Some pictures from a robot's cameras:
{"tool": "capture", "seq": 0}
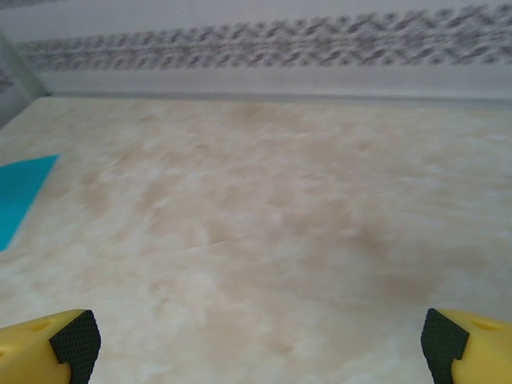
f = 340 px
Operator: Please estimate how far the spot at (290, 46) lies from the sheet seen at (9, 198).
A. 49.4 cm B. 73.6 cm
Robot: A. 49.4 cm
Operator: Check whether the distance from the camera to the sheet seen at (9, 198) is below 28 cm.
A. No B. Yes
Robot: A. No
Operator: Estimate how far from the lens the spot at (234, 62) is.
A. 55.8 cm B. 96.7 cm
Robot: A. 55.8 cm
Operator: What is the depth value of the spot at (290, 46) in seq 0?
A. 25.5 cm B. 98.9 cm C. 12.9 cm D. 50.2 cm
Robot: D. 50.2 cm
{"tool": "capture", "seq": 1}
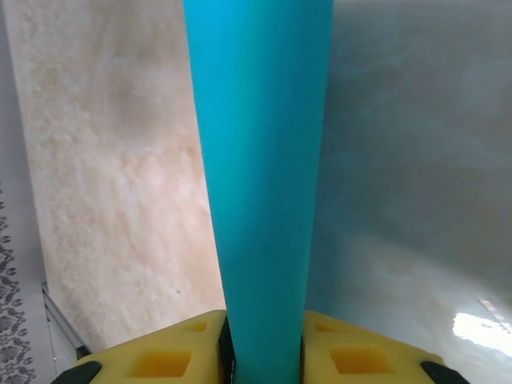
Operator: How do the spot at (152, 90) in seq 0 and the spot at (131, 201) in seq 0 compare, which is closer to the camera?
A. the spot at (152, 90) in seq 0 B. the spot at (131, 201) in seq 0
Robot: B. the spot at (131, 201) in seq 0
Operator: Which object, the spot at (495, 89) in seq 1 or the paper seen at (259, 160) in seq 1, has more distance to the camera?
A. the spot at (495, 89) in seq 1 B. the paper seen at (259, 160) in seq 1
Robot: A. the spot at (495, 89) in seq 1
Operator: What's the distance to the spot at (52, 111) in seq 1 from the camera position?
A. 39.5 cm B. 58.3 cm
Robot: A. 39.5 cm
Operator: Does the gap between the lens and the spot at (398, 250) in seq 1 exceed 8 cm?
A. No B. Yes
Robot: B. Yes
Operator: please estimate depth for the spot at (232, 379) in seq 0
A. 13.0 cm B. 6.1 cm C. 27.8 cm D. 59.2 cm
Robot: C. 27.8 cm
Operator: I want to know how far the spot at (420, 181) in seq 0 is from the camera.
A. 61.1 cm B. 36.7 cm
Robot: B. 36.7 cm
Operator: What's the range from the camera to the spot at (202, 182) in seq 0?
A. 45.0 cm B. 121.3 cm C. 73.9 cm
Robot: A. 45.0 cm
